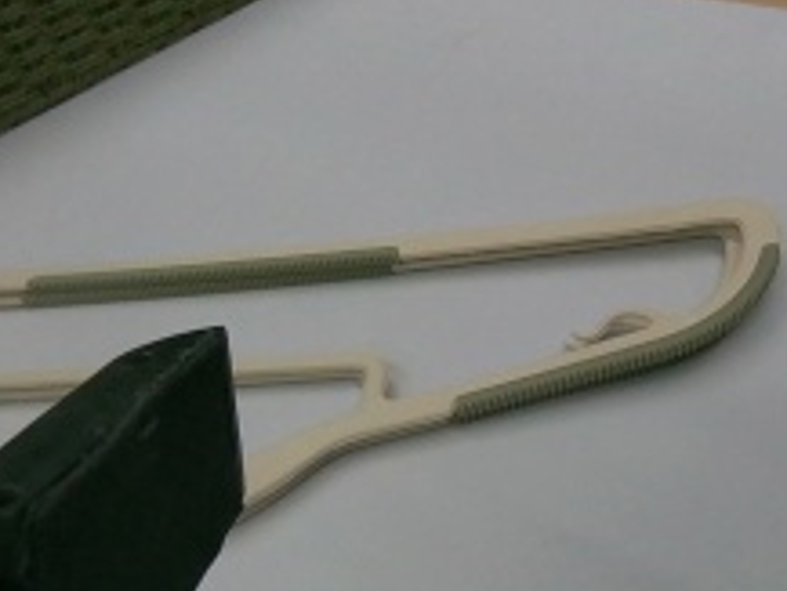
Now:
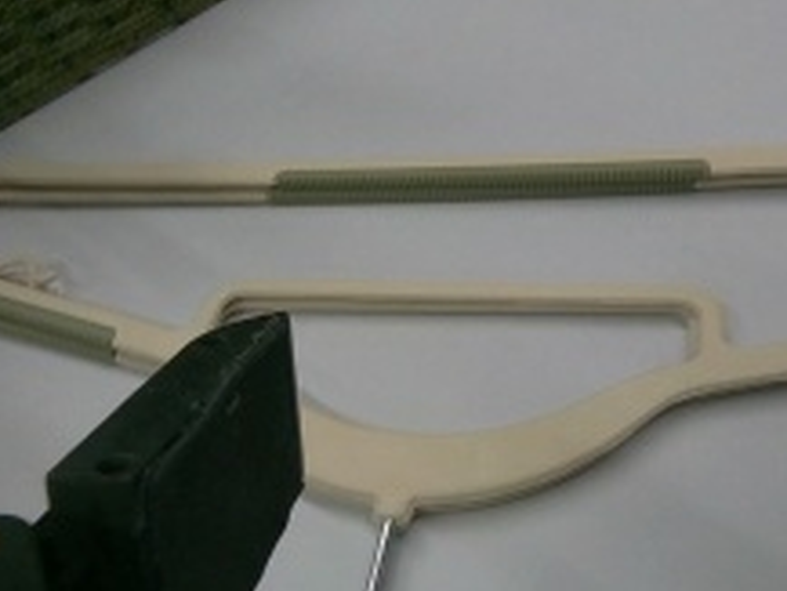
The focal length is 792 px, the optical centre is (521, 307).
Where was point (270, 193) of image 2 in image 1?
[22, 298]
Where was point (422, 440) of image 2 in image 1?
hidden
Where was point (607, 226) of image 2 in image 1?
[313, 308]
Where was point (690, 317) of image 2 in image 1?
[363, 378]
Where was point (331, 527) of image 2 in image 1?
hidden
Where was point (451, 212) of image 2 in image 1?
[183, 304]
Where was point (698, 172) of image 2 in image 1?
[391, 257]
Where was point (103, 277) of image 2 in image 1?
out of view
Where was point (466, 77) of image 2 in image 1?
[220, 188]
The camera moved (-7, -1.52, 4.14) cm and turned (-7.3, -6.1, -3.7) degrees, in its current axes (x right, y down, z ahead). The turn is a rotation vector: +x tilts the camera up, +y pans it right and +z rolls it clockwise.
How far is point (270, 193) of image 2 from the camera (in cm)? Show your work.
In image 1: (22, 298)
Lens distortion: small
With the camera's turn undone = (22, 298) rotated by (7.3, 6.1, 3.7) degrees = (133, 172)
Parallax in x = 133 - 270 = -137 px
Pixels from centre = 133 - 521 = -388 px
Depth = (focal length * move right - pixels from centre * move ahead) / parallax = (792 * (-7) - (-388) * 4.14) / (-137) = (-5544 - (-1606.32)) / (-137) = -3937.68 / (-137) = 28.7 cm
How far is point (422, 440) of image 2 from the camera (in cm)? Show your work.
In image 1: hidden, so can't triangulate
Depth ≈ 20.2 cm
